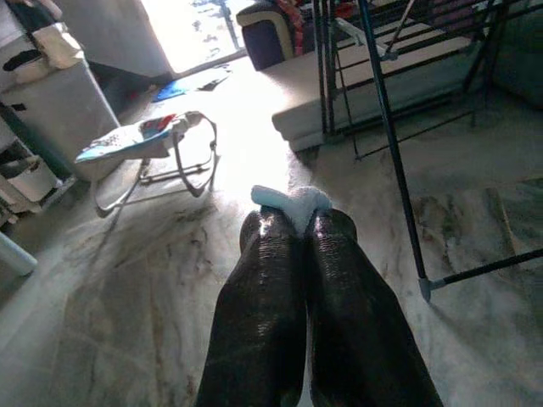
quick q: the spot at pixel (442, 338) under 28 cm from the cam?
No
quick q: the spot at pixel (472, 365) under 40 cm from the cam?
No
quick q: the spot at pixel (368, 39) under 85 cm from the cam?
Yes
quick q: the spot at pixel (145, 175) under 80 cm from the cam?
No
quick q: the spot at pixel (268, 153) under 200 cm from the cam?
Yes
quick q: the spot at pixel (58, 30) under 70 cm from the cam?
No
